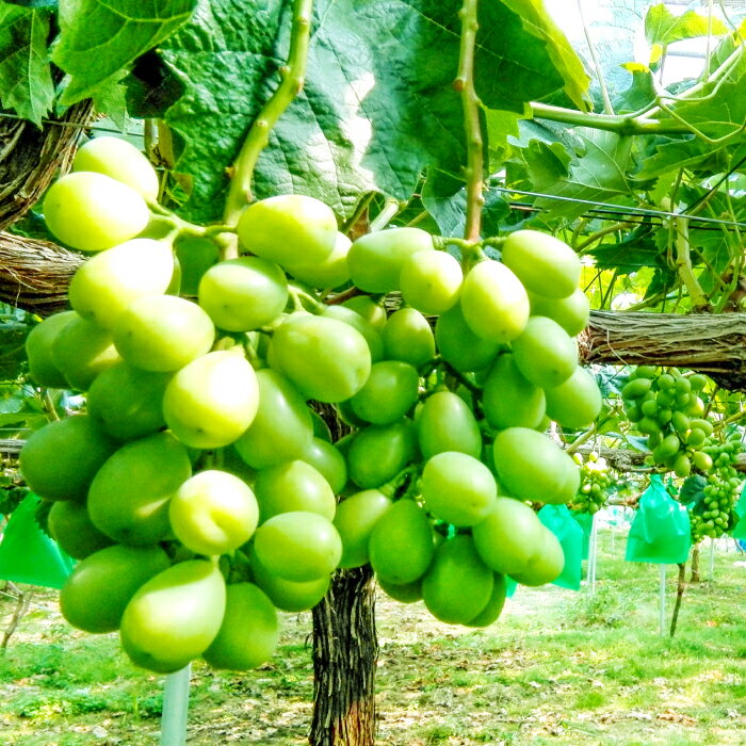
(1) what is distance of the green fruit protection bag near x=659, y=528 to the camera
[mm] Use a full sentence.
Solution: The camera sees the green fruit protection bag near x=659, y=528 at a depth of 3550 mm.
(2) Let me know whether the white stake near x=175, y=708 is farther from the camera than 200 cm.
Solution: No
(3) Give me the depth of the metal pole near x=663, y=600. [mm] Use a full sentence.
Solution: The camera is separated from the metal pole near x=663, y=600 by 4329 mm.
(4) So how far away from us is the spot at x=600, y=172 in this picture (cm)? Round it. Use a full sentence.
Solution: Seen from the camera, the spot at x=600, y=172 lies at a depth of 125 cm.
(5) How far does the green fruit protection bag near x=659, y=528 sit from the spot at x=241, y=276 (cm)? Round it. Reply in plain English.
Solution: Straight-line distance, the spot at x=241, y=276 to the green fruit protection bag near x=659, y=528: 303 cm.
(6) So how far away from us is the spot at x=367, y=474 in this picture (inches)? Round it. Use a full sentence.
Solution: Along the camera's viewing axis, the spot at x=367, y=474 is 28 in out.
